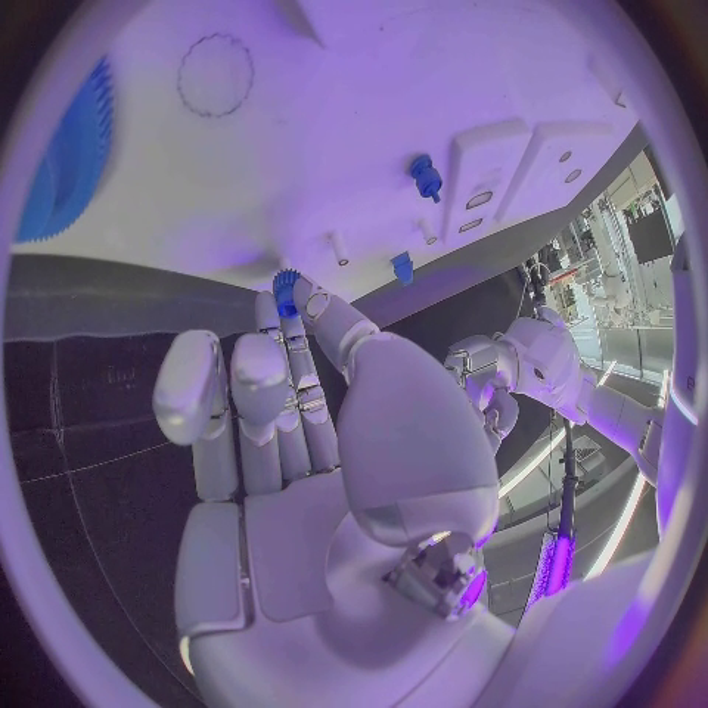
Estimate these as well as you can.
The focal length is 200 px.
Q: What is the depth value of the surface at 208,280?
A) 0.089 metres
B) 0.125 metres
A: B)
Q: what is distance between the surface at 472,235 and the surface at 188,232
A) 0.261 metres
B) 0.598 metres
C) 0.395 metres
D) 0.173 metres
A: A)
Q: Work out how far the surface at 472,235 is from the camera's viewpoint.
A) 0.191 metres
B) 0.114 metres
A: A)
Q: Find how much deeper the surface at 351,176 is than the surface at 266,162 in this image.
A) 0.074 metres
B) 0.024 metres
C) 0.014 metres
D) 0.042 metres
A: B)
Q: Determine the distance from the surface at 269,188 to the surface at 208,280.
A) 0.083 metres
B) 0.180 metres
A: A)
Q: How much distance lies between the surface at 266,162 and the surface at 388,183, point to point?
A) 0.142 metres
B) 0.072 metres
A: B)
Q: How far off is the surface at 188,232 from whoever took this picture?
A) 0.075 metres
B) 0.044 metres
C) 0.015 metres
D) 0.026 metres
A: A)
Q: Can you tell how far the surface at 388,183 is from the camera?
A) 0.221 metres
B) 0.472 metres
C) 0.104 metres
A: C)
